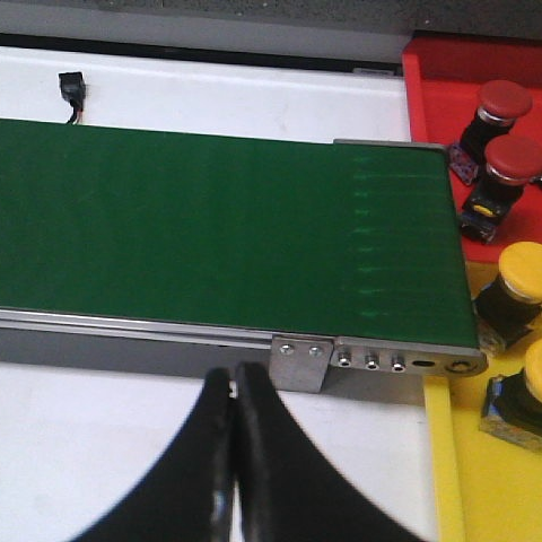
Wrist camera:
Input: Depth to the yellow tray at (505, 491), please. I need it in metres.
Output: 0.315 m
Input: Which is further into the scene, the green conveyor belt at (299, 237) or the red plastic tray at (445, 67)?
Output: The red plastic tray
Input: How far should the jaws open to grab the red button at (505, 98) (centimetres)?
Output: 3.5 cm
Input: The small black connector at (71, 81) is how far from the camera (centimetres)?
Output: 50.4 cm
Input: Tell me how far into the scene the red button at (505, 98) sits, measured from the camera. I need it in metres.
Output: 0.399 m
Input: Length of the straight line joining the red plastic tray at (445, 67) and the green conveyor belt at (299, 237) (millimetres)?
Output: 288 mm
